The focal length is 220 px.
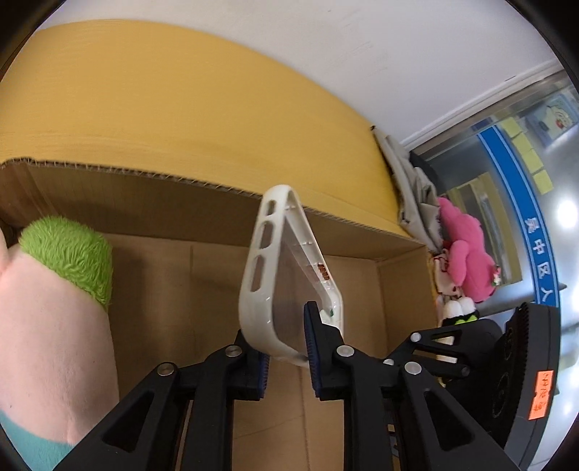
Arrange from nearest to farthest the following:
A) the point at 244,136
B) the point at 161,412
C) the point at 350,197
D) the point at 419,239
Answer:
the point at 161,412
the point at 244,136
the point at 350,197
the point at 419,239

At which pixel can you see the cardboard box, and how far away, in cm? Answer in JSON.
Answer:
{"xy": [181, 202], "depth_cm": 10.6}

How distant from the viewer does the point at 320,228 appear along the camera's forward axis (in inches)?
6.56

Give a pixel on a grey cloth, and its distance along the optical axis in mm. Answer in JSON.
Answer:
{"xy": [409, 181], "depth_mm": 519}

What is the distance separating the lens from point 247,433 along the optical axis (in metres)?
0.14

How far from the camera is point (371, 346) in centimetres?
25.7

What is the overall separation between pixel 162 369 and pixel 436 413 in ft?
0.31

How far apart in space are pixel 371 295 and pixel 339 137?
31.3 centimetres

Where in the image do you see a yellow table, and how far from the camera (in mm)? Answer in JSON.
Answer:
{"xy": [181, 91], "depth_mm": 204}

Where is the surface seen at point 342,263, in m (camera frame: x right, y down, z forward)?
(0.069, 0.018, 0.266)

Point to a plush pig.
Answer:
(54, 308)

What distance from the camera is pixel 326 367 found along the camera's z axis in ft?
0.23

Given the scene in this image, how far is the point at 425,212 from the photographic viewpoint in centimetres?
48.1

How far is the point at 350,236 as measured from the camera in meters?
0.19

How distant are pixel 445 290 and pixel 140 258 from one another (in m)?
0.65

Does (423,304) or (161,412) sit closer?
(161,412)

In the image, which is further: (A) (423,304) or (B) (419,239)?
(B) (419,239)

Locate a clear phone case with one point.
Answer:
(261, 261)

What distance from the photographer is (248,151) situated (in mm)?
240

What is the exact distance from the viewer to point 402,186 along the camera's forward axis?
48.2cm

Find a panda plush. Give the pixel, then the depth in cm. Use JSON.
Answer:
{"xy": [455, 312], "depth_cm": 40.3}

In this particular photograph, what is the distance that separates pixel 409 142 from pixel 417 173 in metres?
0.30

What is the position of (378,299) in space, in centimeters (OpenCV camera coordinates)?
(13.2, 7.3, 29.6)
